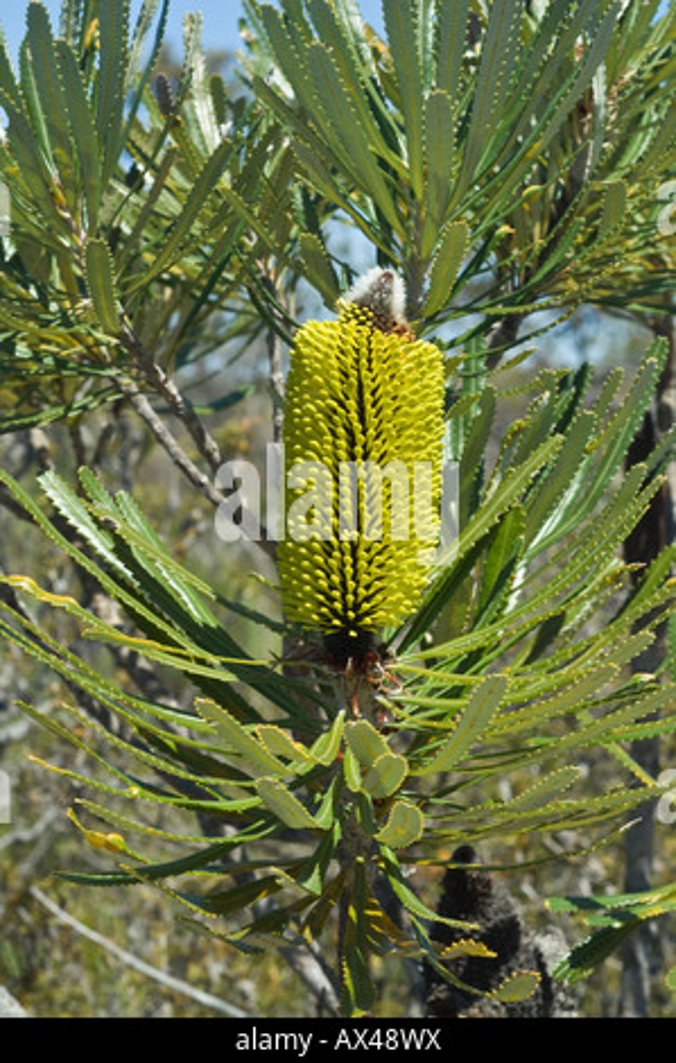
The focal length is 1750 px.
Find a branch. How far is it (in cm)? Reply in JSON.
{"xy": [136, 962], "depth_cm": 137.7}
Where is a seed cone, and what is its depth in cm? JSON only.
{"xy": [360, 471], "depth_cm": 71.3}
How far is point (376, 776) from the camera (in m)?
0.646
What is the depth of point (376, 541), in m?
0.723
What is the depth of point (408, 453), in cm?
71.8
